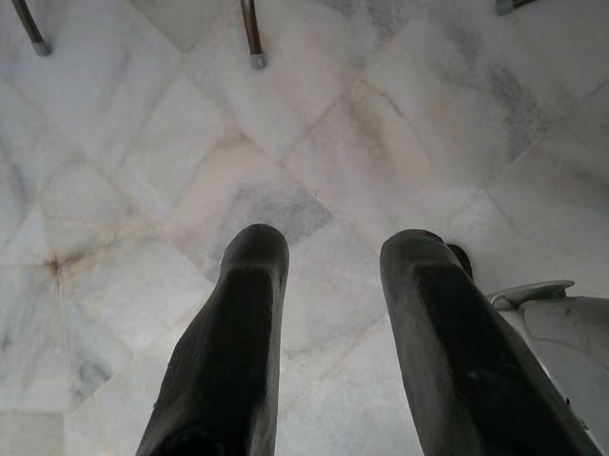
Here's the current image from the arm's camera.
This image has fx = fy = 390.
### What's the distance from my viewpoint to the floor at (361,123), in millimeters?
636 mm

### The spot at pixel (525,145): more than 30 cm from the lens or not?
yes

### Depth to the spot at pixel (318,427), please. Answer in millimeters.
671 mm

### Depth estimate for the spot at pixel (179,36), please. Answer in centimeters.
69.8 cm

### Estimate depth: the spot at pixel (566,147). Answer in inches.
22.8 in

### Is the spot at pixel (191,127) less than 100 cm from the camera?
yes

